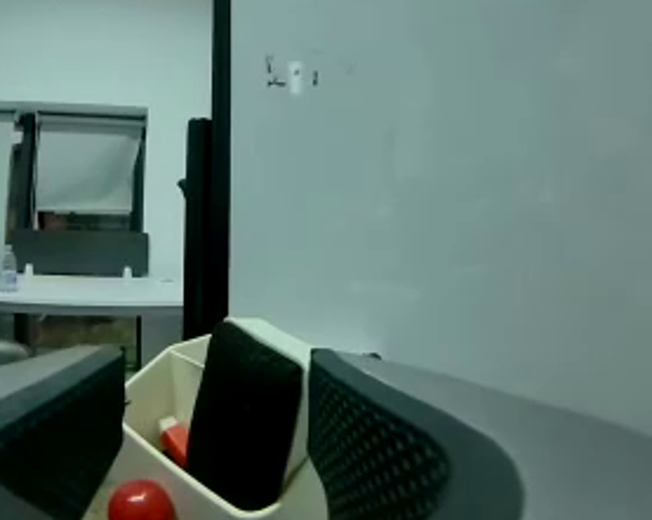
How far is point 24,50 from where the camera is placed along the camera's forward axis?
4.394ft

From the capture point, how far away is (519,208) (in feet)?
0.544

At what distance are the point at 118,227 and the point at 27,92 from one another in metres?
1.032

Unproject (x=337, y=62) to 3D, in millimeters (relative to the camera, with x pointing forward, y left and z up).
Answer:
(201, -13, 120)

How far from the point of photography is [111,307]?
128.6 cm

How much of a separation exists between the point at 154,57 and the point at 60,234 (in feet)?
4.058

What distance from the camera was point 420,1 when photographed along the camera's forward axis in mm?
172

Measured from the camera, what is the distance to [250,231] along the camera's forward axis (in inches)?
9.69

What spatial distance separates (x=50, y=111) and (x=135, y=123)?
550 millimetres

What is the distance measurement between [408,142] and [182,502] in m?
0.205

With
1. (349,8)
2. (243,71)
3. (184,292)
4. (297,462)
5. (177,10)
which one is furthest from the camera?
(177,10)

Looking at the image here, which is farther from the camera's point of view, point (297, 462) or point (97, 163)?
point (97, 163)

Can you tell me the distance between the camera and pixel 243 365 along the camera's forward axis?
14.3 cm

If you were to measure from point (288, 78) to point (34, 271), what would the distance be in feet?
6.426

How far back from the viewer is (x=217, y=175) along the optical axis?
0.833 feet

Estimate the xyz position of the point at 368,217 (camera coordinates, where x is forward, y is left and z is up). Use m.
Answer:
(0.203, -0.024, 0.023)

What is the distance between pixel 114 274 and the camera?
5.574 ft

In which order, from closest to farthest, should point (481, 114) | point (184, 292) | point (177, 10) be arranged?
point (481, 114)
point (184, 292)
point (177, 10)

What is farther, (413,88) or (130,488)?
(413,88)

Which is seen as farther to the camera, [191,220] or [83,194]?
[83,194]

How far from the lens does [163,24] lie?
1.751 meters

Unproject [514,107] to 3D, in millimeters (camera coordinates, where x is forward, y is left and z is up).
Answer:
(160, -93, 67)

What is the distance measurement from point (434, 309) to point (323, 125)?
0.122 metres
